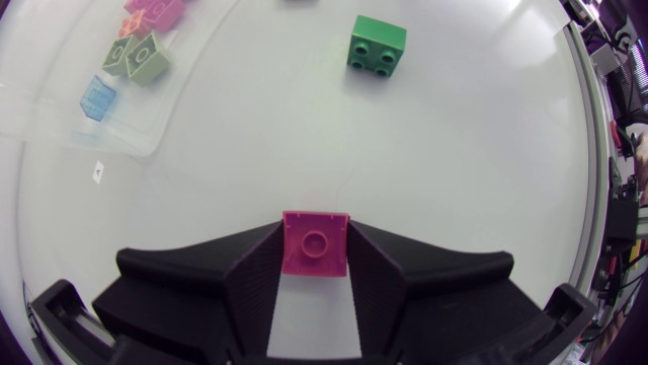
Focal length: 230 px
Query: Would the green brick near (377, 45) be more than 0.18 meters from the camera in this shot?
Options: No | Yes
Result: No
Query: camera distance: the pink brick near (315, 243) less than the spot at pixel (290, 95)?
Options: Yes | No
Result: Yes
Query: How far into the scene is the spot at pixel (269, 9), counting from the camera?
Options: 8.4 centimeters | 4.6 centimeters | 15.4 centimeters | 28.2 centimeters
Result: 15.4 centimeters
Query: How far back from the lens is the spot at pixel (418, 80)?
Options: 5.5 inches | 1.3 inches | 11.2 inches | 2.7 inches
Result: 5.5 inches
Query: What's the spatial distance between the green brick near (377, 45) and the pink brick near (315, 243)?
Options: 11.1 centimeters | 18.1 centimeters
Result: 11.1 centimeters
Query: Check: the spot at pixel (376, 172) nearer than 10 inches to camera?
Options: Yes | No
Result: Yes
